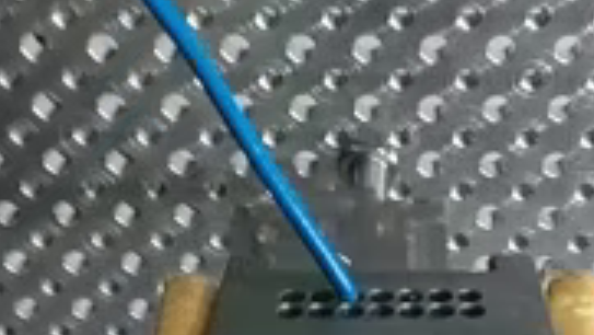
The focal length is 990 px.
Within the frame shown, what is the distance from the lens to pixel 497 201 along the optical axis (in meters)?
0.316

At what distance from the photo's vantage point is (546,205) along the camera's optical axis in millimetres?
315

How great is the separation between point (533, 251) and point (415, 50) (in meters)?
0.083

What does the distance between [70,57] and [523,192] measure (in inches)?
5.82

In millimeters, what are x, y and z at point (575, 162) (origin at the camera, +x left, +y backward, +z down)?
(-88, -307, -2)

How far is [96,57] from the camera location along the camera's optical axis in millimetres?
304

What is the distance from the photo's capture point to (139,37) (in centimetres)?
29.9

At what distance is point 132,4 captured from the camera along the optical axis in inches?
11.58

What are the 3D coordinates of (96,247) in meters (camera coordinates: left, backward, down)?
(0.067, -0.340, 0.027)

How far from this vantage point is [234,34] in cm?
29.8

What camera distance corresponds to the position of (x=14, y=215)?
0.339m

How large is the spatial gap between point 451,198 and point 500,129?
29 millimetres

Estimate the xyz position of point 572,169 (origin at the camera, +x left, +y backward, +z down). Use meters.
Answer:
(-0.088, -0.308, 0.001)

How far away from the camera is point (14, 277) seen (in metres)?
0.348

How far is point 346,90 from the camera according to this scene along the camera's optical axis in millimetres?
301
